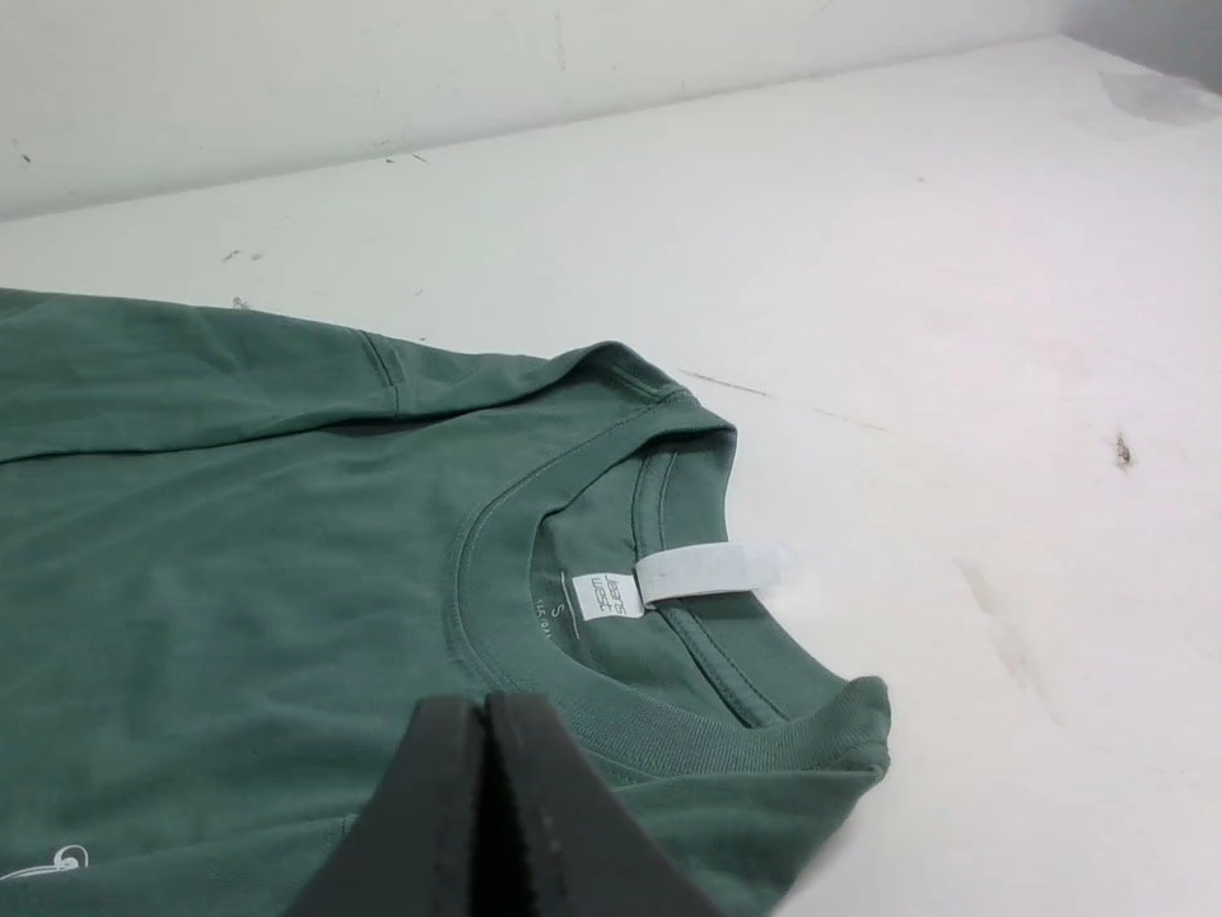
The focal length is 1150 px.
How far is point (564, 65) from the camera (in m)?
0.731
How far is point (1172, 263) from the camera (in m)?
0.494
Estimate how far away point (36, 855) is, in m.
0.302
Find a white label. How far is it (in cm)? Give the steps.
Location: (606, 590)
Edge pixels: (575, 597), (638, 594)
Size in pixels = sqrt((638 - 575)^2 + (597 - 594)^2) = 63 px
Real size ≈ 1.9 cm
Depth = focal length * real size / size in pixels = 1150 * 1.9 / 63 = 34.7 cm
